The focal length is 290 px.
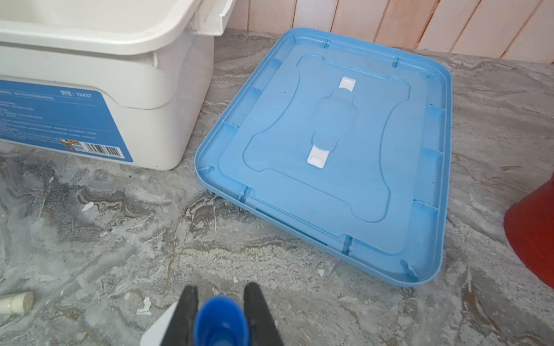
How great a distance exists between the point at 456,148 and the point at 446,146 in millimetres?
33

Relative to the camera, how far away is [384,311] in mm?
269

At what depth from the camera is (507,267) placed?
308 mm

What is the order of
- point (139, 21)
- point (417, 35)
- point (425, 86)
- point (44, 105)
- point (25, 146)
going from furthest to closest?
point (417, 35)
point (425, 86)
point (139, 21)
point (25, 146)
point (44, 105)

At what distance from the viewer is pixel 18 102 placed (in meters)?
0.222

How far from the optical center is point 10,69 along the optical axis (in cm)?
18.8

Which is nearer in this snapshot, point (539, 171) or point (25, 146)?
point (25, 146)

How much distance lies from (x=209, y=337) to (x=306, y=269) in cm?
20.9

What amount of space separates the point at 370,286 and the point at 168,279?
0.577ft

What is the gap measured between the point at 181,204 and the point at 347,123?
224 mm

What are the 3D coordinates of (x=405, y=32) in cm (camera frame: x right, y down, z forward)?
(20.0, -21.4, 48.4)

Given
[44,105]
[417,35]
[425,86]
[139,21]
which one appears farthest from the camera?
[417,35]

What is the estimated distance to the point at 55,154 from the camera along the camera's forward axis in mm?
299

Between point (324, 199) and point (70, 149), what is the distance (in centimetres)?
28.1

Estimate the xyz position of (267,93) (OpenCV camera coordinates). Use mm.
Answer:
(-16, -105, 391)

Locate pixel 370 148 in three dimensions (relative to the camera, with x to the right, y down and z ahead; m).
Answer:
(0.103, -0.029, 0.358)

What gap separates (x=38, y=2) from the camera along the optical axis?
0.335 meters

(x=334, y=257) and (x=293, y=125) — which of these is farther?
(x=293, y=125)

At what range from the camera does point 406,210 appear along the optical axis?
31.8 cm

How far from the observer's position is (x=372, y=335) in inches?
10.14

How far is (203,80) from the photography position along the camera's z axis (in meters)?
0.333

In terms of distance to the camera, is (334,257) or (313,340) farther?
(334,257)

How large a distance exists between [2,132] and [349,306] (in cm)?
39.6
